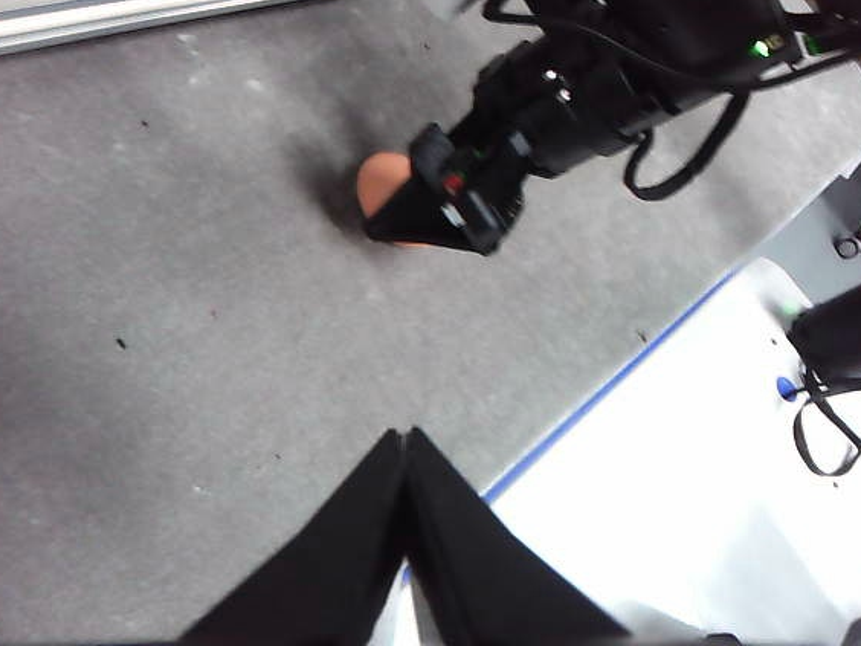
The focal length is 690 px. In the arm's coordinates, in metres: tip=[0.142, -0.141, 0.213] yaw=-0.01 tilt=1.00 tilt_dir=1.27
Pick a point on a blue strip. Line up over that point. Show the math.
Blue strip: pixel (521, 466)
Going straight down, the gripper lands at: (209, 612)
Offset right in the image ≈ 0.153 m
Offset up in the image ≈ 0.078 m
Image right, in the arm's axes = (cos(yaw), sin(yaw)) = (cos(-0.01), sin(-0.01)) = (1.000, -0.010)
Image up, in the arm's axes = (-sin(yaw), cos(yaw)) = (0.010, 1.000)
Move = offset right * image right + offset up * image up = 0.153 * (1.000, -0.010) + 0.078 * (0.010, 1.000) = (0.154, 0.076) m
New position = tip + move = (0.142, -0.141) + (0.154, 0.076) = (0.296, -0.065) m
Distance to move = sqrt(0.154^2 + 0.076^2) = 0.172 m
Lined up before the move (within 0.02 m)? 0.172 >= 0.02, so no
